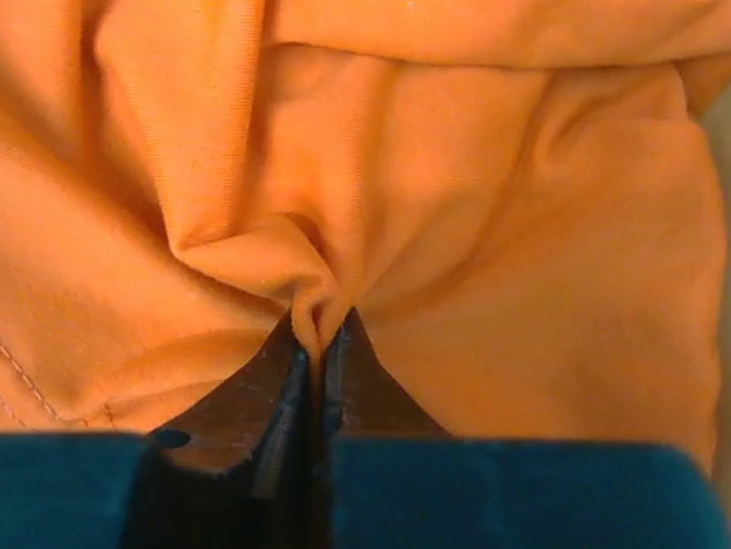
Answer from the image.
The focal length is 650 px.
Along the camera's viewing axis, the orange-red t-shirt @ x=435, y=92 is 13.9 cm out.
The range from the camera to pixel x=284, y=292 is 13.5 cm.
When pixel x=7, y=325 and pixel x=82, y=500 are compared by camera distance, the farther is pixel x=7, y=325.
Looking through the camera, pixel x=519, y=287 is about 15.0 cm away.
A string stretched from pixel x=284, y=292 to the orange-red t-shirt @ x=435, y=92 would measure 5.4 cm.
The segment joining pixel x=585, y=334 and pixel x=519, y=287 has a length of 2.0 cm.
